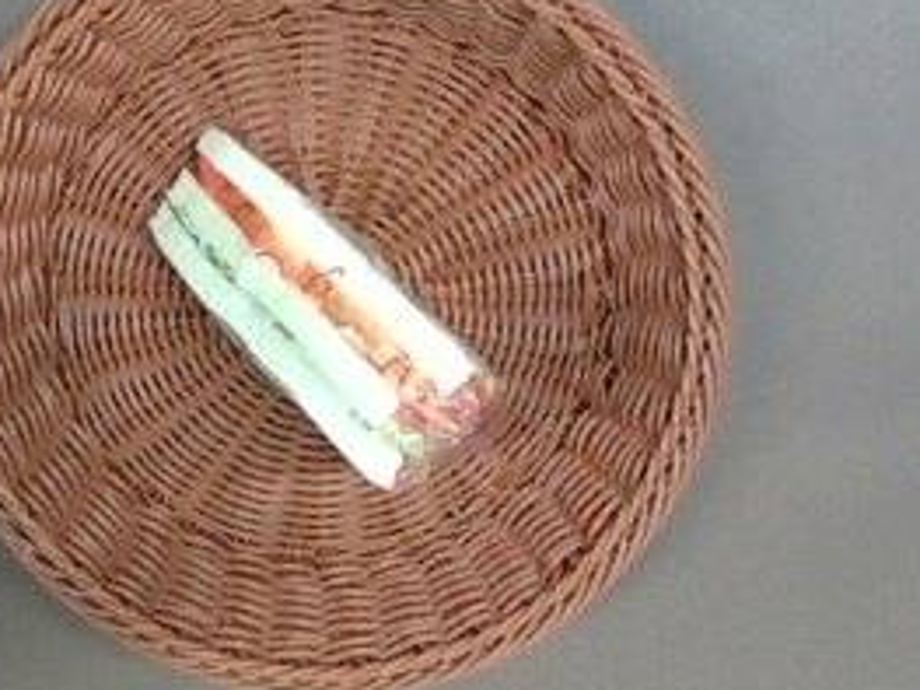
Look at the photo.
The sandwich seen at x=316, y=309 is at a depth of 45.0 centimeters.
To fit around the sandwich seen at x=316, y=309, the fingers should spread 5.1 centimeters.
The depth of the round reddish-brown basket seen at x=61, y=145 is 51.0 centimeters.
